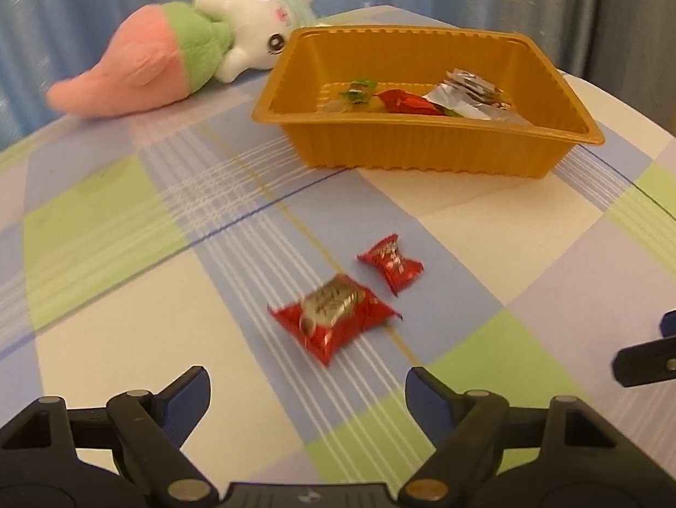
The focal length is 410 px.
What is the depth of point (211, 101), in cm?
45.6
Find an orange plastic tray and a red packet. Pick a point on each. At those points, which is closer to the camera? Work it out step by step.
Orange plastic tray: at (320, 61), depth ≈ 41.6 cm
Red packet: at (329, 316), depth ≈ 21.5 cm
Comparison: 21.5 < 41.6
Answer: red packet
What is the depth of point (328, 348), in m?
0.210
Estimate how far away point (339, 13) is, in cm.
64.7
